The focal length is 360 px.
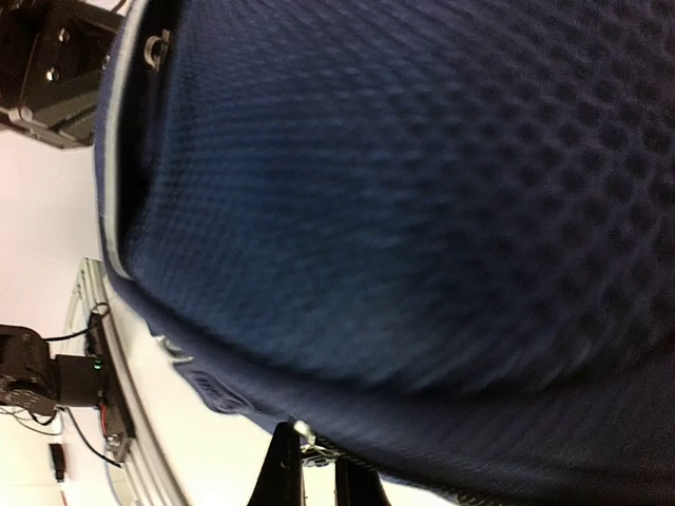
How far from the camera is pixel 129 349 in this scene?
37.0 cm

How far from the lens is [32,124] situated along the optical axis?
121 millimetres

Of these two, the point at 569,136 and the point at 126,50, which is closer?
the point at 569,136

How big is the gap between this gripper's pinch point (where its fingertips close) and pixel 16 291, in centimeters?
59.8

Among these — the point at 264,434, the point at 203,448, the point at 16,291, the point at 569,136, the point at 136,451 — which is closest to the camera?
the point at 569,136

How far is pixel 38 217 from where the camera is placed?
1.277ft

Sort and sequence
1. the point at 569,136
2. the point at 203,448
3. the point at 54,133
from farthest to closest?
the point at 203,448 > the point at 54,133 > the point at 569,136

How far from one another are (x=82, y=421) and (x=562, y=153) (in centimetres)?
66.0

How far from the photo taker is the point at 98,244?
474mm

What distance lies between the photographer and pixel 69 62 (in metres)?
0.126

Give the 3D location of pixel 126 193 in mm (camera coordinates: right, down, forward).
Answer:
(-62, -18, 98)

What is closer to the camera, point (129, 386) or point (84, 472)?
point (129, 386)

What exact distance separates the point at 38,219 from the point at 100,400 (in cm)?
26.1

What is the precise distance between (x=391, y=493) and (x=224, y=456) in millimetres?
140

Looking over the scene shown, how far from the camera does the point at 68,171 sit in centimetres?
38.5

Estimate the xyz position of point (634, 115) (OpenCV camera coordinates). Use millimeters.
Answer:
(45, -20, 38)

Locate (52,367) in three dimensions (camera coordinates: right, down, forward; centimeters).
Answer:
(-31.1, 12.7, 31.1)

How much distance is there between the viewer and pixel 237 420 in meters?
0.232

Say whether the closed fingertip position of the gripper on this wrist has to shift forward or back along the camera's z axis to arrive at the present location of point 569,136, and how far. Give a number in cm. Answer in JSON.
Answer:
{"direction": "back", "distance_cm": 5.1}

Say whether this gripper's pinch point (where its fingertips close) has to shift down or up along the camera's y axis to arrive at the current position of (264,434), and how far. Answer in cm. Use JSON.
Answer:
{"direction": "down", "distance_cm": 6.7}

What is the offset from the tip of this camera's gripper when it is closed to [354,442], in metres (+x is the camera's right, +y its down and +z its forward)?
(0.002, -0.017, -0.034)

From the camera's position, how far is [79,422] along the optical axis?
46.1 cm

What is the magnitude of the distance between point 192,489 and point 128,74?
0.311 meters

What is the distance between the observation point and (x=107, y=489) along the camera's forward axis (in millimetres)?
357

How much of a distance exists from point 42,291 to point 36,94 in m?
0.499

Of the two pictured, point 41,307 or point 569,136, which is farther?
point 41,307

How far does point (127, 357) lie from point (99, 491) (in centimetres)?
24.4
